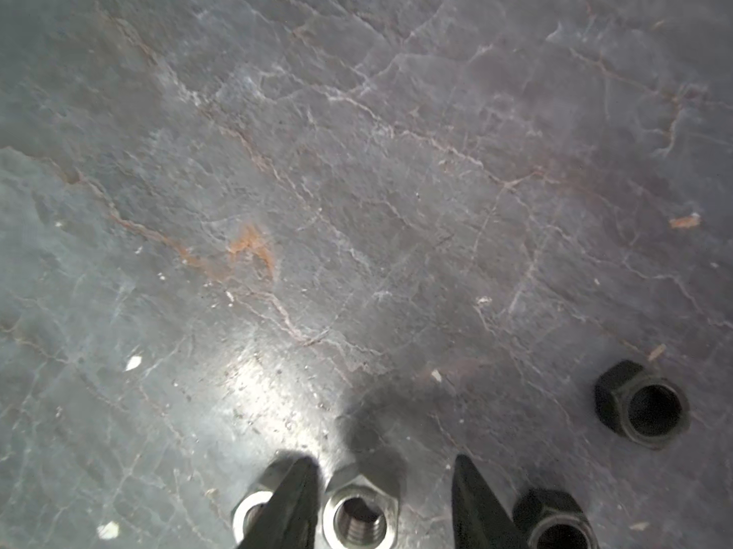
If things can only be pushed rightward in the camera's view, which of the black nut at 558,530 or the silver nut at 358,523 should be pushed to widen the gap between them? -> the black nut
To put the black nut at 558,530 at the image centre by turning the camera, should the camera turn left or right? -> right
